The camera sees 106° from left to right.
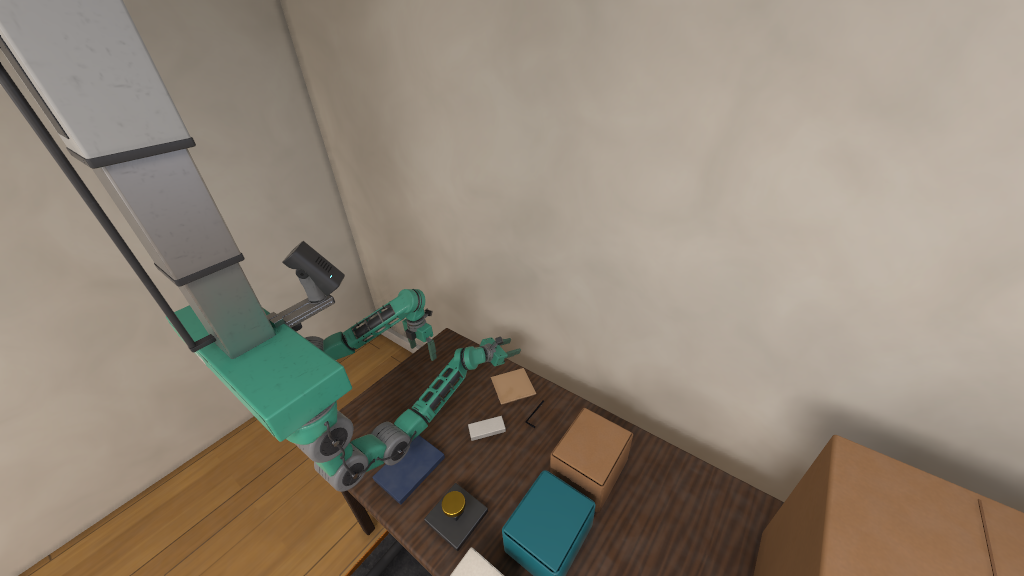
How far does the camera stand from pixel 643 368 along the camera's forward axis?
1.610 meters

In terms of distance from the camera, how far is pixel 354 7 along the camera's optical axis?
160.7 centimetres

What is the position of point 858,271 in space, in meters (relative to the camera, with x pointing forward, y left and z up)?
(1.001, -0.893, 0.043)

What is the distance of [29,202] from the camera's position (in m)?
1.458

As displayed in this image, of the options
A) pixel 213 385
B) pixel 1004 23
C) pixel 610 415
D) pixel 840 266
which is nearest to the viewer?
pixel 1004 23

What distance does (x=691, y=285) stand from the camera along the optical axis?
1300 millimetres

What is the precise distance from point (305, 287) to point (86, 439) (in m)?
1.757

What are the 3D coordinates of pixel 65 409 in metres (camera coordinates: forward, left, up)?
(1.725, 1.983, -0.540)

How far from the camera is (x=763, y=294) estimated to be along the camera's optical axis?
117.3cm

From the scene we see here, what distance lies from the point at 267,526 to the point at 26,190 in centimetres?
171.1

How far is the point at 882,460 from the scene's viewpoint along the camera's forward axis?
0.801 meters

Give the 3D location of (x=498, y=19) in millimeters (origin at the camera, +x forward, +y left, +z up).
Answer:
(1257, 44, 869)

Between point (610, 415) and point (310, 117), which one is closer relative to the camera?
point (610, 415)

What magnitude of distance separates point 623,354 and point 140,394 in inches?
92.53

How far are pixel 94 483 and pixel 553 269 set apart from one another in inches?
96.73

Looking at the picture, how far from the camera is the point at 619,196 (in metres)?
1.301

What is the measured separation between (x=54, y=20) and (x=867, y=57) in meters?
1.425

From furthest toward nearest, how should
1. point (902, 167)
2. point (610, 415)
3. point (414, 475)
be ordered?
point (610, 415)
point (414, 475)
point (902, 167)

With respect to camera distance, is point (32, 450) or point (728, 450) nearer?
point (728, 450)

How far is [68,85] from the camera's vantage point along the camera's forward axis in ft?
1.919

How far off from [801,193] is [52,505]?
3226 mm

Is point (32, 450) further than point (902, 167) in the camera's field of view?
Yes

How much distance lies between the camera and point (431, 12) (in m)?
1.396
